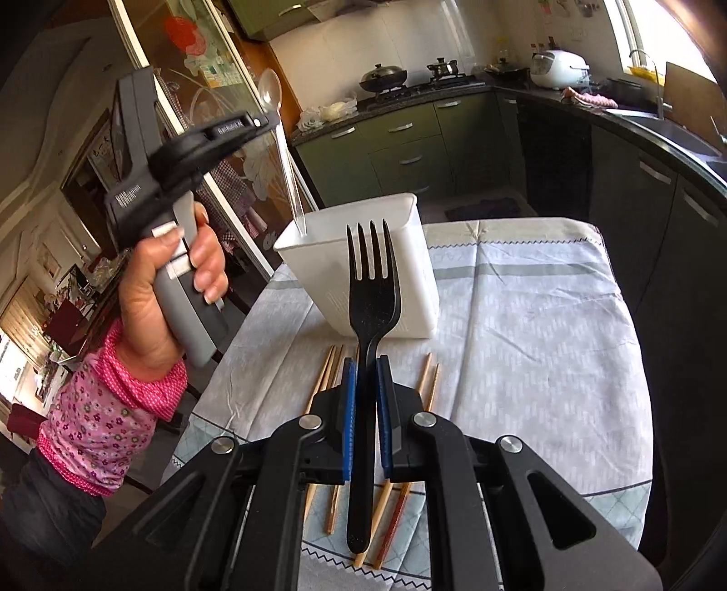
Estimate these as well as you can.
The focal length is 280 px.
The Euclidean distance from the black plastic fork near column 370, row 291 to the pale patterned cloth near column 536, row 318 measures 24.8 centimeters.
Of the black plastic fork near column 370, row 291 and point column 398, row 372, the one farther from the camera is point column 398, row 372.
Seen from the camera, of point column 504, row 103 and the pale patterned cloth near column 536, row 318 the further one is point column 504, row 103.
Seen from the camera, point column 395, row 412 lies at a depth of 8.4 centimeters.
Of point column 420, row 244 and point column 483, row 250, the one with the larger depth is point column 483, row 250.
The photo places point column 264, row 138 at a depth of 124.8 centimeters.
